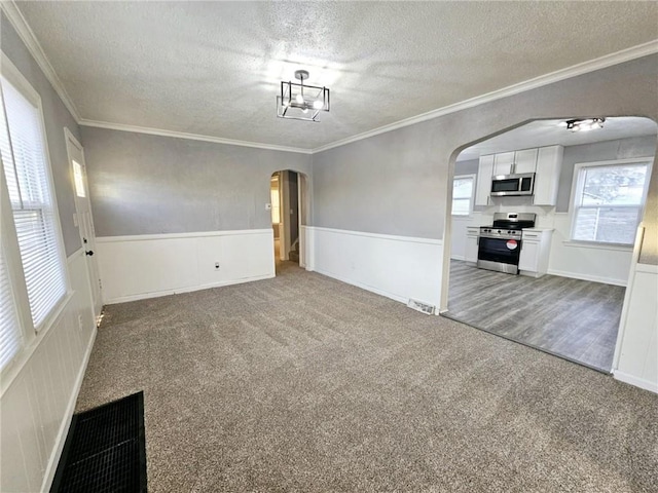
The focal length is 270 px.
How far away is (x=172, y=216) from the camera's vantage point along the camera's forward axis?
14.1ft

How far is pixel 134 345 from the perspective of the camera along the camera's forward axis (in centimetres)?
277

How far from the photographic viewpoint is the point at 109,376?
2.29m

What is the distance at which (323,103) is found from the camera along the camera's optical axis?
2609mm

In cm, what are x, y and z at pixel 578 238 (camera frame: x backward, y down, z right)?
(-517, -15, 473)

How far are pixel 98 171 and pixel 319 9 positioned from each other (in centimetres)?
379

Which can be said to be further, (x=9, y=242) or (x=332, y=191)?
(x=332, y=191)

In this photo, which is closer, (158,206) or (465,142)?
(465,142)

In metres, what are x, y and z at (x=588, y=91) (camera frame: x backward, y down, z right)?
(-2.21, -1.26, 2.11)

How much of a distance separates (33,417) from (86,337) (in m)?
1.58

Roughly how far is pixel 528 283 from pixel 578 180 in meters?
2.18

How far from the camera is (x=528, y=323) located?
10.8 ft

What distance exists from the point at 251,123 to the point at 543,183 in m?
5.41

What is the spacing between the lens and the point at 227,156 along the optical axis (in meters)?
4.64

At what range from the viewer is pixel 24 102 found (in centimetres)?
170

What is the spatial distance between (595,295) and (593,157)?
2.49 meters

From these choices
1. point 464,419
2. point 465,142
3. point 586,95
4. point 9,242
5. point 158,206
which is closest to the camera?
point 9,242

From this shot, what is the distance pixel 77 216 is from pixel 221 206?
2029 mm

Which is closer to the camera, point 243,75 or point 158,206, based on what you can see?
point 243,75

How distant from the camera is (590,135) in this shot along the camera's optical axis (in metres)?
4.36

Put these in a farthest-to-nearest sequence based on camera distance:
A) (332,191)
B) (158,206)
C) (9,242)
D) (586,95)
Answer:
(332,191) → (158,206) → (586,95) → (9,242)

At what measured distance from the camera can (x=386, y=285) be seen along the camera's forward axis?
427 centimetres

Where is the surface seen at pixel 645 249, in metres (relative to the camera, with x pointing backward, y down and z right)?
(-2.07, 0.02, 2.41)
